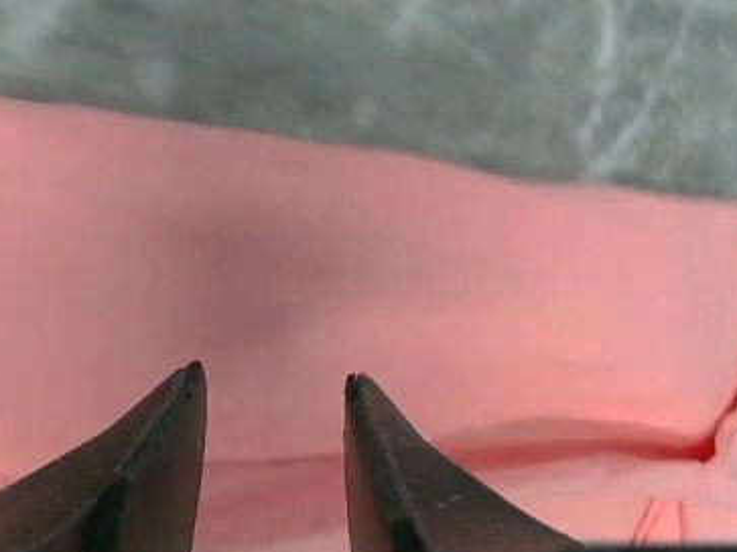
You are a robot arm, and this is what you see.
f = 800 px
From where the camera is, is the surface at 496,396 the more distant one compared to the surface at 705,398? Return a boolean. false
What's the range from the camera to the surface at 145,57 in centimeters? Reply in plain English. Roughly 17.5 centimeters from the viewpoint.
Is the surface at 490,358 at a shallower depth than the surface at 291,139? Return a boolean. false
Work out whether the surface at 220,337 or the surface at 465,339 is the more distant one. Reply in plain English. The surface at 465,339.
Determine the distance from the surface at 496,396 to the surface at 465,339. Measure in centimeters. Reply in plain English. Estimated: 2.5 centimeters.
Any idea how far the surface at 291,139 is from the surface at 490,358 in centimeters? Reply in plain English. Looks like 9.5 centimeters.
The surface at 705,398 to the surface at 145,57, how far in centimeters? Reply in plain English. I get 22.9 centimeters.
